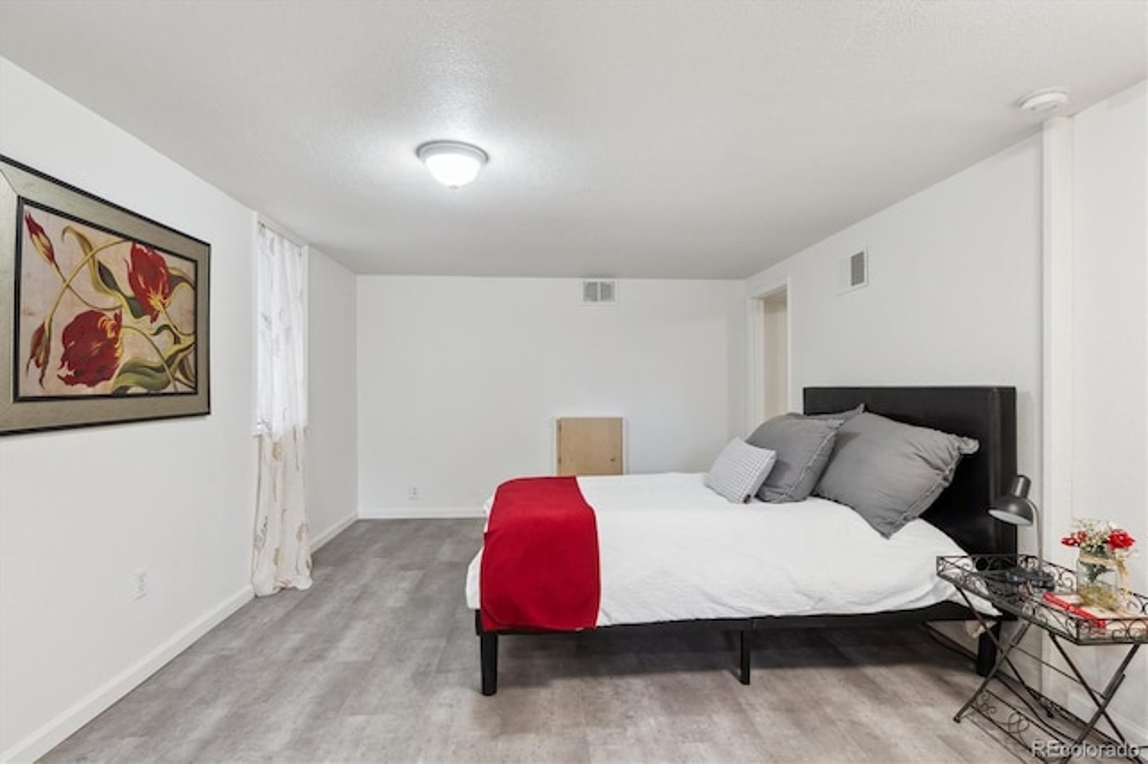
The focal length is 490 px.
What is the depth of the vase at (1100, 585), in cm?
164.1
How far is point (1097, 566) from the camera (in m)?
1.641
